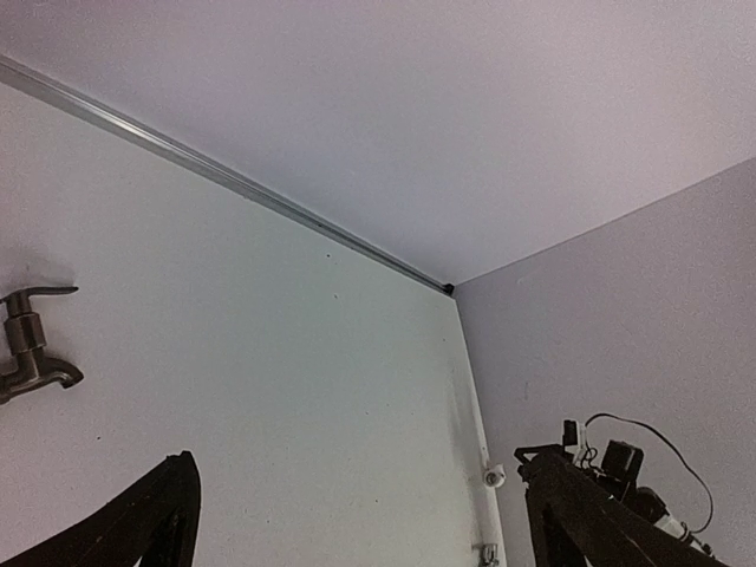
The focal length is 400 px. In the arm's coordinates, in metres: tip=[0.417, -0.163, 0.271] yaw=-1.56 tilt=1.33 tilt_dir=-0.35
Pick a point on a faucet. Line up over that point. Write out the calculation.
Faucet: at (38, 369)
Going straight down, the gripper lands at: (74, 483)
Gap right in the picture ~ -0.055 m
Gap up in the picture ~ 0.066 m
Picture right, in the arm's axes = (cos(yaw), sin(yaw)) = (cos(-1.56), sin(-1.56)) = (0.011, -1.000)
Picture up, in the arm's axes = (-sin(yaw), cos(yaw)) = (1.000, 0.011)
Move = gap right * picture right + gap up * picture up = -0.055 * (0.011, -1.000) + 0.066 * (1.000, 0.011) = (0.065, 0.056) m
Goal = tip + move = (0.417, -0.163) + (0.065, 0.056) = (0.482, -0.107) m
Length of the move = sqrt(0.065**2 + 0.056**2) = 0.086 m
Already lined up (within 0.02 m)? 0.086 >= 0.02, so no
